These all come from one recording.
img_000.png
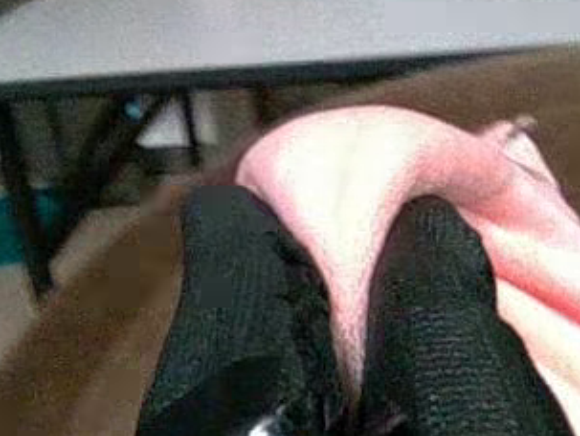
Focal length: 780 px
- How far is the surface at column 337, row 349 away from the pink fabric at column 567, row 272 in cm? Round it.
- Roughly 7 cm.
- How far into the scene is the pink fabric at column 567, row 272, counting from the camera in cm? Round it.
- Roughly 13 cm.
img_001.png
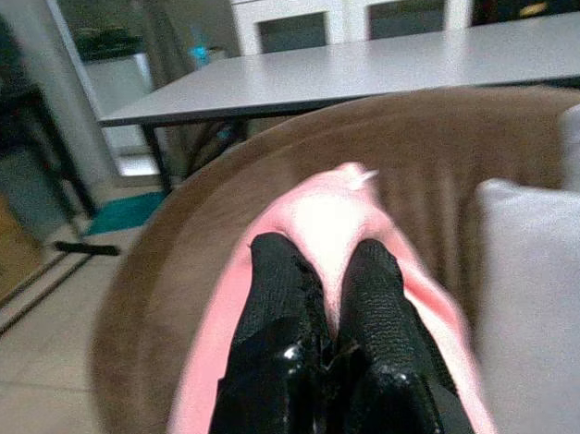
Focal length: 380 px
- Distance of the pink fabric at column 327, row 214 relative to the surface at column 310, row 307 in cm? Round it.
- Roughly 3 cm.
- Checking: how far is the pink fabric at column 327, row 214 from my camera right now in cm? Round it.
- Roughly 9 cm.
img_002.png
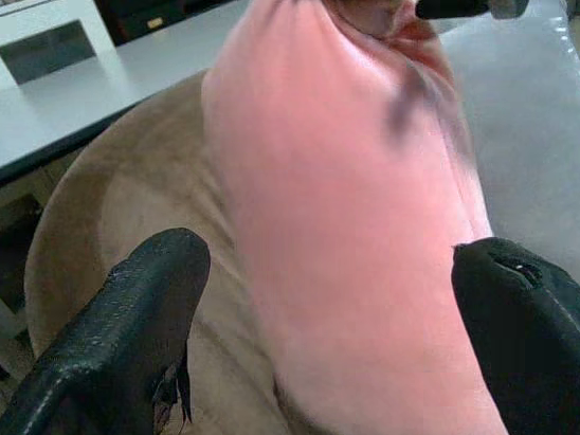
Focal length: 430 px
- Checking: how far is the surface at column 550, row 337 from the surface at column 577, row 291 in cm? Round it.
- Roughly 1 cm.
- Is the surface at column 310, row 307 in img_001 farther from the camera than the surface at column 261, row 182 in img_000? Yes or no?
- No.
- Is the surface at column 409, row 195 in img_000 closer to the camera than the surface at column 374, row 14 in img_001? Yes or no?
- Yes.
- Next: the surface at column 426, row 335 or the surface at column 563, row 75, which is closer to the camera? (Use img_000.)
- The surface at column 426, row 335.
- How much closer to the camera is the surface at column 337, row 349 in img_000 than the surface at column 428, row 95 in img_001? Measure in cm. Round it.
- 46 cm.
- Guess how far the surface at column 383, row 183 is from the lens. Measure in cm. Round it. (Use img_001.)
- Roughly 50 cm.
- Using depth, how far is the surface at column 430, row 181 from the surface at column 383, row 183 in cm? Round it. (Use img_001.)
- Roughly 6 cm.
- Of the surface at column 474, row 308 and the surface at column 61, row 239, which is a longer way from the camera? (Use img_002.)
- The surface at column 61, row 239.
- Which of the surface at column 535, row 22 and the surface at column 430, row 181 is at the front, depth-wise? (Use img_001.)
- The surface at column 430, row 181.
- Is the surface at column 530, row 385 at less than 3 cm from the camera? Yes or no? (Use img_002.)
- No.
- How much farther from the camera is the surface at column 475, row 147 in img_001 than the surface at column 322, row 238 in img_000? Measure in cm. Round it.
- 40 cm.
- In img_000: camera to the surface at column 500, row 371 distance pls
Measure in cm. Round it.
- Roughly 6 cm.
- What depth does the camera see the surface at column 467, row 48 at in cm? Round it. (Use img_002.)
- Roughly 44 cm.
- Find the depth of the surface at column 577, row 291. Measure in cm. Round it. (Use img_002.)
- Roughly 7 cm.
